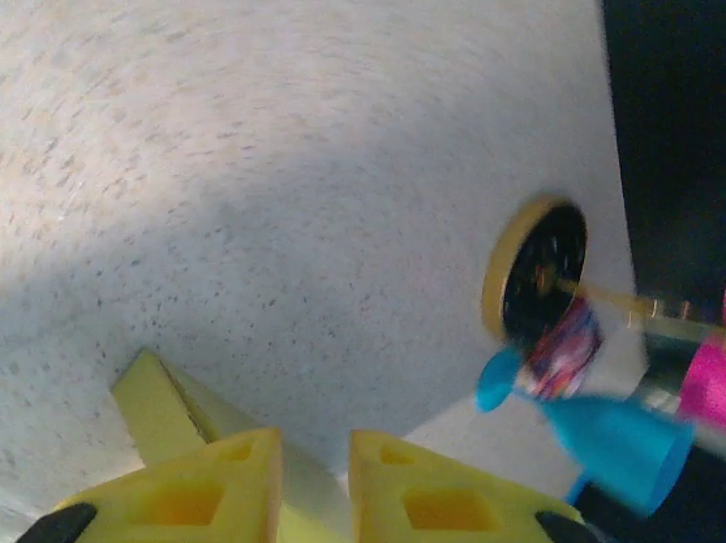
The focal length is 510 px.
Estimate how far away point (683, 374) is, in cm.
80.0
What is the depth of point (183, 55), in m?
0.250
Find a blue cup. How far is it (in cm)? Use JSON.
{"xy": [631, 447], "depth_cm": 41.0}
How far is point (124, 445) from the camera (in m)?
0.293
